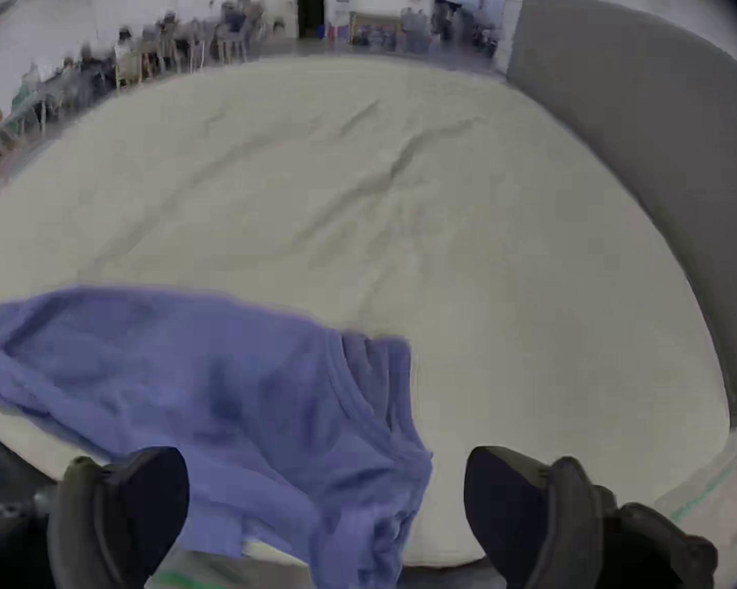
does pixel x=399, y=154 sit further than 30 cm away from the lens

Yep

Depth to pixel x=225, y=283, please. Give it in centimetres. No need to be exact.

26 cm

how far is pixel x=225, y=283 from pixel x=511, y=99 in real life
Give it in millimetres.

1090 mm

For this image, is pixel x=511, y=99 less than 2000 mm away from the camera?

Yep

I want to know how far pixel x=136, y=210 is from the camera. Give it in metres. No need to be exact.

0.31 m

